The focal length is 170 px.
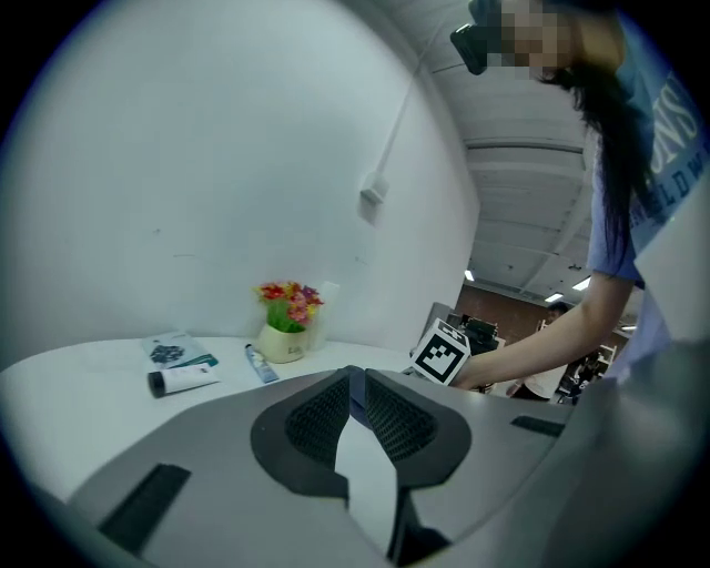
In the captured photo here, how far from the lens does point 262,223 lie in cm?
36.6

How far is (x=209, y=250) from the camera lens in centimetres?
29.9

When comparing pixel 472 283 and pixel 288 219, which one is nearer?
pixel 288 219

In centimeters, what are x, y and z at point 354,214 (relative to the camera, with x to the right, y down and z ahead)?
(-0.6, -24.9, 54.6)

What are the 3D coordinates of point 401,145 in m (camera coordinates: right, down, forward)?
(0.199, -0.631, 0.602)

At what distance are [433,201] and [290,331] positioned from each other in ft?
3.358

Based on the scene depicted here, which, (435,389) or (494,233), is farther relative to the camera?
(494,233)

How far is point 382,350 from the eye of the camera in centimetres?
67.3

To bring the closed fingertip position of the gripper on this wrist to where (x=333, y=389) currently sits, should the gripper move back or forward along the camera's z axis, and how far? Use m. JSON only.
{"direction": "back", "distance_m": 0.023}

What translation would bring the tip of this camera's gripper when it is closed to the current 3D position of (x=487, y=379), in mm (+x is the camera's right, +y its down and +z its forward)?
(189, 86, 85)

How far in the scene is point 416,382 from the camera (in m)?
0.088

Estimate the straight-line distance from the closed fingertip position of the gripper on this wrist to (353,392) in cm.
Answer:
23.1

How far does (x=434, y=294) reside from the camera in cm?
125.9

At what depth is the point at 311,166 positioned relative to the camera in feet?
1.317

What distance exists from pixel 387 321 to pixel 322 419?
822 millimetres

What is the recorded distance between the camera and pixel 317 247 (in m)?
0.488

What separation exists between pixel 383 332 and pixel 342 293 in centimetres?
39.1

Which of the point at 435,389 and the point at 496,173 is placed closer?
the point at 435,389

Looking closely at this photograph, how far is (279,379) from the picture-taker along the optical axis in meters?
0.306

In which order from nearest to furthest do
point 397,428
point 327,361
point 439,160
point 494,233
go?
1. point 397,428
2. point 327,361
3. point 439,160
4. point 494,233

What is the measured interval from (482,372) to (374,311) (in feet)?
1.875

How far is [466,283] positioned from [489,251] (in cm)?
173.9

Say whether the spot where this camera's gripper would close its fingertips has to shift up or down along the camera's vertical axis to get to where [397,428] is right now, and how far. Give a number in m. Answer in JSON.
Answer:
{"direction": "down", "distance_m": 0.020}

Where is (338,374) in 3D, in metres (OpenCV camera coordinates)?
(-0.011, 0.055, 0.099)

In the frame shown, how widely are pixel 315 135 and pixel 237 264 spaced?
0.415 meters

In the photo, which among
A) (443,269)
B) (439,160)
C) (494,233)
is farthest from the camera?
(494,233)

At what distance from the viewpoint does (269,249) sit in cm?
39.4
